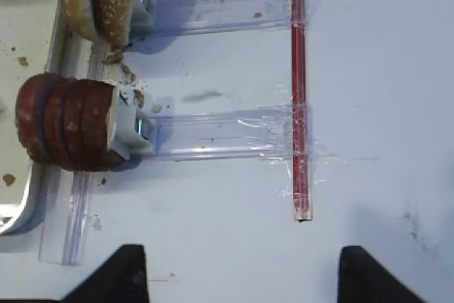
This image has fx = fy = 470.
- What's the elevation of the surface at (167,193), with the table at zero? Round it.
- 0 cm
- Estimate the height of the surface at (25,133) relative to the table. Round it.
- 7 cm
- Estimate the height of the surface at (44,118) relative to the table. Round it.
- 6 cm
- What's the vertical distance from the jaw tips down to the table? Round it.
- 20 cm
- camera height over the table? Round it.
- 32 cm
